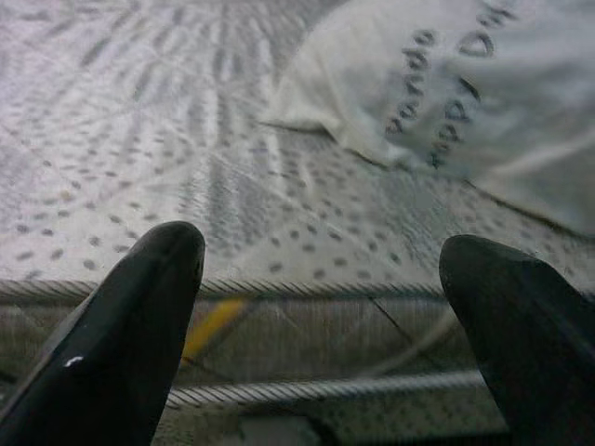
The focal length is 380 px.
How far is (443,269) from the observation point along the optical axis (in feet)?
0.332

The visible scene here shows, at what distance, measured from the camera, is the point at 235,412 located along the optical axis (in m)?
0.218

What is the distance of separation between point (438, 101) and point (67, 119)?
12.00 inches

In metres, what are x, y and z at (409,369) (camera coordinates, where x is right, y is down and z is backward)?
(0.065, 0.089, -0.227)

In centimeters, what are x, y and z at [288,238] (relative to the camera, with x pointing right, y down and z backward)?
(-0.8, 1.1, -24.9)

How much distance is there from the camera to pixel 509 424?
0.244 feet

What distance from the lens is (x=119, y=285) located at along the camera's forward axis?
6.7 cm

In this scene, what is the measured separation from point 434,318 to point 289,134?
209 millimetres

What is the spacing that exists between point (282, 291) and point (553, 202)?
0.219 metres

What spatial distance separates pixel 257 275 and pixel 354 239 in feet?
0.243

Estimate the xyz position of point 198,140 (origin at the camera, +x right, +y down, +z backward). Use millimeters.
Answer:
(-88, -70, -322)

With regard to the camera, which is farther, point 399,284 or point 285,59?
point 285,59

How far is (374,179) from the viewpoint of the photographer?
314 mm

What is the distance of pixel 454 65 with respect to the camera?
269 millimetres

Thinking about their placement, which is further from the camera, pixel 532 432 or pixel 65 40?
pixel 65 40

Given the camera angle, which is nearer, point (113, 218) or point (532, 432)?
point (532, 432)

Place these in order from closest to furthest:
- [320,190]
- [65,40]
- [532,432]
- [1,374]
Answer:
[532,432], [1,374], [320,190], [65,40]

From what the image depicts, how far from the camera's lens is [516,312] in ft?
0.227

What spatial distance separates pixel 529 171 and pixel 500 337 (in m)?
0.254

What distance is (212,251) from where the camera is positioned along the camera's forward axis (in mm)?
232

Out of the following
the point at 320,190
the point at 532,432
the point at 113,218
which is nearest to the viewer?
the point at 532,432

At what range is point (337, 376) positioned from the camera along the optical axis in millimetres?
221
